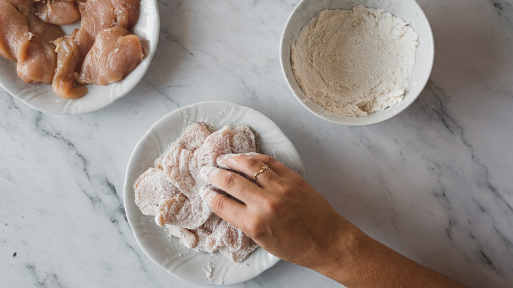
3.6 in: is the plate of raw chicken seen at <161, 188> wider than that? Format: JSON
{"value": true}

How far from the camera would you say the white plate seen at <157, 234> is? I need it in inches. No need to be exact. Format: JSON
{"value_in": 23}

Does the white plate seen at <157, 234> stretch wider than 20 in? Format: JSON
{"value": false}

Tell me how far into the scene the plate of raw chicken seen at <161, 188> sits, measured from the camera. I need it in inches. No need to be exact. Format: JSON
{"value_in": 22}

